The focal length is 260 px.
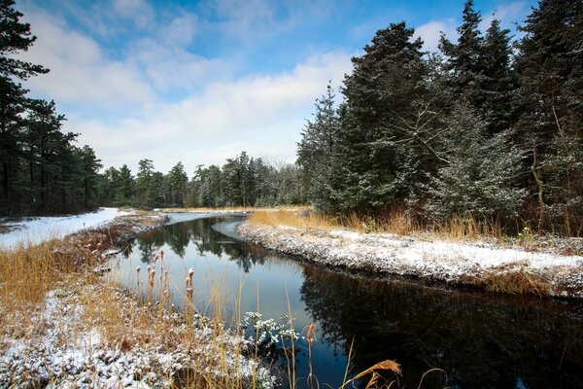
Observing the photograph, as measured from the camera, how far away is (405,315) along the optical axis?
19.2 feet

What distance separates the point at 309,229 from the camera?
1439cm

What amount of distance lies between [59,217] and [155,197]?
163 feet

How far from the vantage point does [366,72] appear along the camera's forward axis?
44.7 ft

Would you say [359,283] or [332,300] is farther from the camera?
[359,283]

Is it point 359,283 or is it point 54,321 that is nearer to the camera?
point 54,321

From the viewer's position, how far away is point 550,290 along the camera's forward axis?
6238 mm

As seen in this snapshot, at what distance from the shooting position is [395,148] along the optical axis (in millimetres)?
13586

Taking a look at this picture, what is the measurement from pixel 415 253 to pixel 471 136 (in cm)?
619

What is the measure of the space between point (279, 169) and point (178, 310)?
195 ft

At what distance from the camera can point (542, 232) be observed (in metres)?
9.55

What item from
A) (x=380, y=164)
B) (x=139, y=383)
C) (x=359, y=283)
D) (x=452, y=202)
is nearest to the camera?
(x=139, y=383)

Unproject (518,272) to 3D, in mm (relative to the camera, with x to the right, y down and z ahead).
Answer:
(5853, 2018, 6695)

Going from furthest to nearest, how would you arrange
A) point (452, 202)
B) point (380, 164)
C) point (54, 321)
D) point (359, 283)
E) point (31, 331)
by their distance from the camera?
1. point (380, 164)
2. point (452, 202)
3. point (359, 283)
4. point (54, 321)
5. point (31, 331)

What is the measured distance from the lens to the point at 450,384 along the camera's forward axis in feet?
12.0

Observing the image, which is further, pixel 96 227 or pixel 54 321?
pixel 96 227

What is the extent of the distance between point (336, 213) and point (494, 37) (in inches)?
555

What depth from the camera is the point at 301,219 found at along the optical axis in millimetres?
18188

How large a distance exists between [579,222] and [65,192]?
4627 centimetres

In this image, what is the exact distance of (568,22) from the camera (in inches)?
518

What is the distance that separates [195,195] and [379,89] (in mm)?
58994

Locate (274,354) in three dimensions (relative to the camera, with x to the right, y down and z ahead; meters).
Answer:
(-0.28, 2.61, 4.24)

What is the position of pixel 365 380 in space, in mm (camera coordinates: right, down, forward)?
(1095, 2740, 3822)
